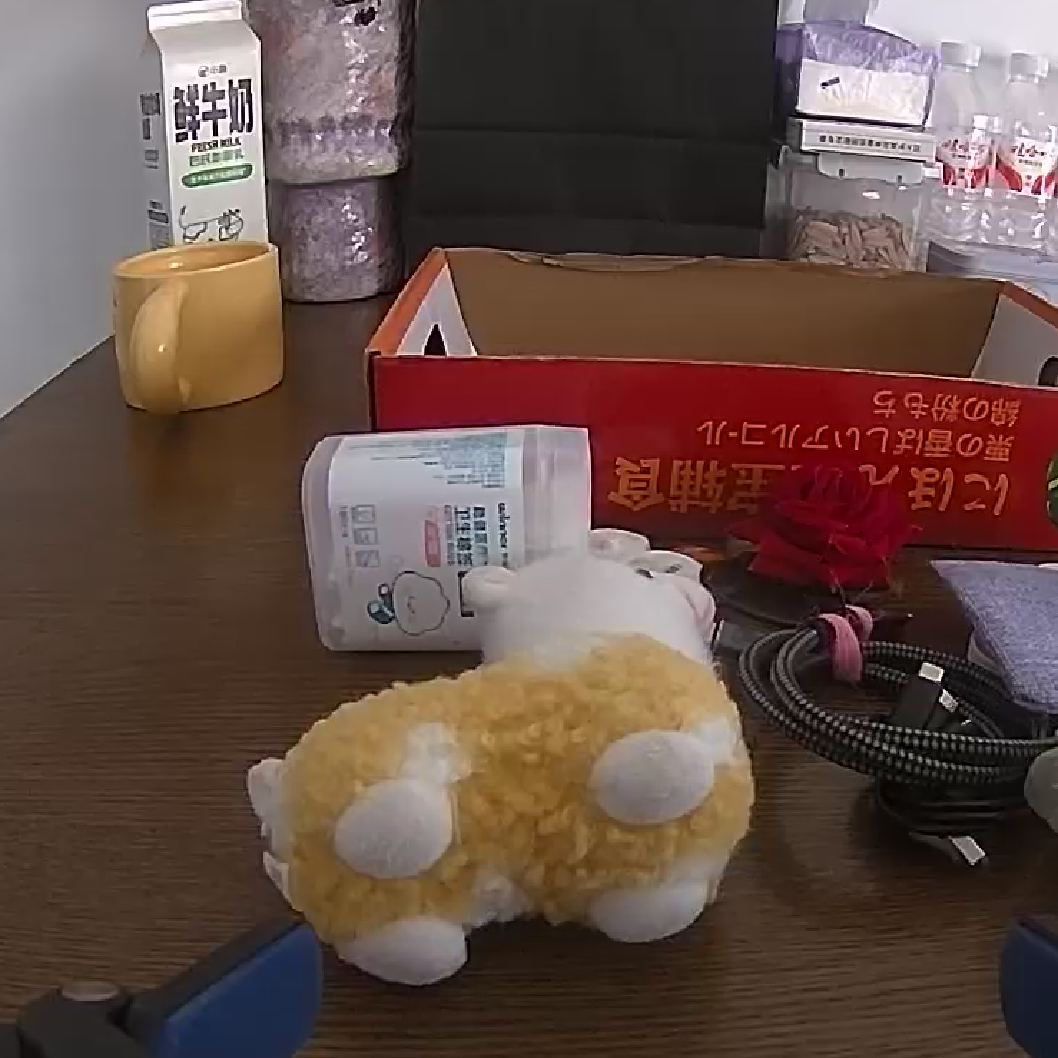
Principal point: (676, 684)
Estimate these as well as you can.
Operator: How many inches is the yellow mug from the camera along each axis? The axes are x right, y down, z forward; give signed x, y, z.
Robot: (-9.3, -6.7, 19.4)
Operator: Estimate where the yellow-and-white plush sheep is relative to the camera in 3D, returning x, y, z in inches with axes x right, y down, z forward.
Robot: (-1.1, 1.0, 8.0)
